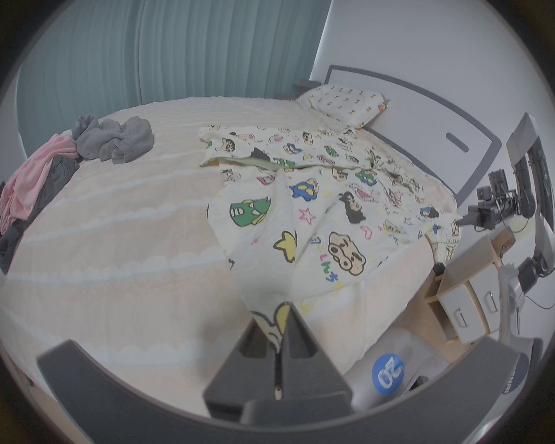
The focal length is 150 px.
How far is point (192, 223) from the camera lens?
0.503 ft

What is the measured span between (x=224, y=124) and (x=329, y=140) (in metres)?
0.329

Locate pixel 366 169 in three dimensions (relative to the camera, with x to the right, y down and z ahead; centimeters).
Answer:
(22.5, -13.0, 32.7)

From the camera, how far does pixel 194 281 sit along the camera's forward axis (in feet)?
0.378

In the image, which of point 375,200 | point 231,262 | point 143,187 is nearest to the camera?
point 231,262

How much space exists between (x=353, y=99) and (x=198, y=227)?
1236 mm

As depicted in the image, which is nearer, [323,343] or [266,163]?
[323,343]

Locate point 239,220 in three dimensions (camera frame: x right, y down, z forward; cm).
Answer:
(-4.0, -0.2, 15.9)

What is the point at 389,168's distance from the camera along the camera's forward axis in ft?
1.301

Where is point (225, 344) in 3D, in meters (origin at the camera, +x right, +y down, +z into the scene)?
(-0.037, 0.091, 0.088)

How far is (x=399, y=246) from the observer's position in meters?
0.187

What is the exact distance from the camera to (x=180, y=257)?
4.97 inches

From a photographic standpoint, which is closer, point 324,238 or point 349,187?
point 324,238

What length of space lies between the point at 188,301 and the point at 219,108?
76.8 cm

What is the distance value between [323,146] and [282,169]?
21.2cm

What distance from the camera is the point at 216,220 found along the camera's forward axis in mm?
158

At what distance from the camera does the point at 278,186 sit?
0.196m

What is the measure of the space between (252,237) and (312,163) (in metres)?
0.204

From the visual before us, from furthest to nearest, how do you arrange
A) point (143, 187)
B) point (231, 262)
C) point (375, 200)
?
point (375, 200) > point (143, 187) > point (231, 262)

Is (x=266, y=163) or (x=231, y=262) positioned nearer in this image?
(x=231, y=262)

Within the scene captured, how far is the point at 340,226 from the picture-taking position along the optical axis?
0.177 meters

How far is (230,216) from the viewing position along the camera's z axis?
0.162 m

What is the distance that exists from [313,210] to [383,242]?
108 mm
